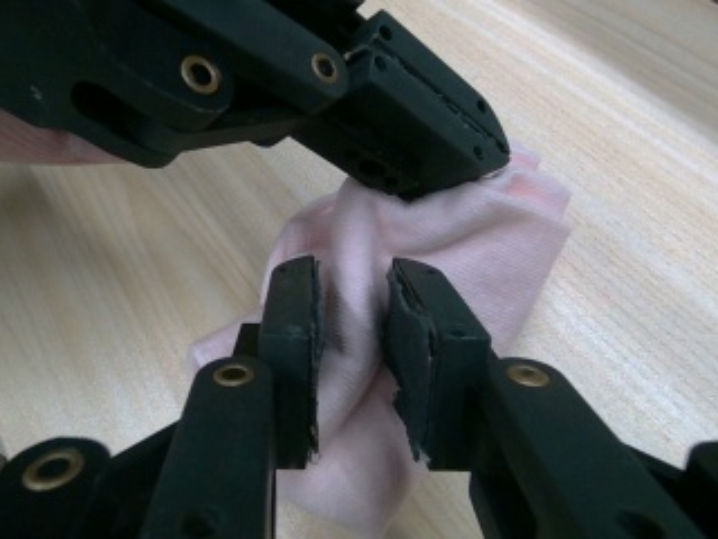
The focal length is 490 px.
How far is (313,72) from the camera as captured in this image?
2.83 inches

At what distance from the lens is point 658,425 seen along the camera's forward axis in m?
0.117

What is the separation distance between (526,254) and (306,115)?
50 millimetres

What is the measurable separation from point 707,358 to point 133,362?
143 millimetres

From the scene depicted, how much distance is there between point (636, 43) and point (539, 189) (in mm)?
100

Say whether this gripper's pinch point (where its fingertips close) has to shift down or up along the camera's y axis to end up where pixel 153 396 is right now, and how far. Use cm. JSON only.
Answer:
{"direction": "down", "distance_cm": 2.7}

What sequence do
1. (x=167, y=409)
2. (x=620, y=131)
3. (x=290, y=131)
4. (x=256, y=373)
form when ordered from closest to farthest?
(x=256, y=373) < (x=290, y=131) < (x=167, y=409) < (x=620, y=131)

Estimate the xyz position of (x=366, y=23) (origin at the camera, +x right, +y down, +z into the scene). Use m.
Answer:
(0.001, -0.043, 0.086)

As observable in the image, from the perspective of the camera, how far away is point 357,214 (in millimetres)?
91

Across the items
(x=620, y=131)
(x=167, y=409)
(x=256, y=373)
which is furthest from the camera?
(x=620, y=131)

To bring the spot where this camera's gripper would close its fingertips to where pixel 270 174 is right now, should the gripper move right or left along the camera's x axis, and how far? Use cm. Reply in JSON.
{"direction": "left", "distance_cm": 2.5}

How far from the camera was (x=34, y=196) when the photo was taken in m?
0.151

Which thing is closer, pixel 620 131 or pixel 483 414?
pixel 483 414

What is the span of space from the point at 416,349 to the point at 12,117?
68 millimetres

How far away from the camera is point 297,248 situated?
10.2cm

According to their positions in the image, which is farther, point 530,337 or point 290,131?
point 530,337

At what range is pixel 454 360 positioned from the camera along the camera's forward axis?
2.55 inches

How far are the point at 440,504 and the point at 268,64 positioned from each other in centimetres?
9.8

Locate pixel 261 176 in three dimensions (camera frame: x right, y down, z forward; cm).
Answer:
(-3.1, -2.9, 15.0)

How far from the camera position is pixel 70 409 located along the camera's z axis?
12.3cm

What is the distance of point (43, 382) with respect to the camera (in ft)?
0.414

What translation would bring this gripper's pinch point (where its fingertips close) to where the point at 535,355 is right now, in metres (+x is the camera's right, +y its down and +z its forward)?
(0.045, 0.015, 0.012)

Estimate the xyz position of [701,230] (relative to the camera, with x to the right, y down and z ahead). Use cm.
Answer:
(8.8, -1.0, 13.6)

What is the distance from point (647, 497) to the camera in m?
0.047

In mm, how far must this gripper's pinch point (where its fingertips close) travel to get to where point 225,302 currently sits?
41

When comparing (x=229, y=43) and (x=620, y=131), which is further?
(x=620, y=131)

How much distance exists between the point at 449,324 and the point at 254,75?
0.146 feet
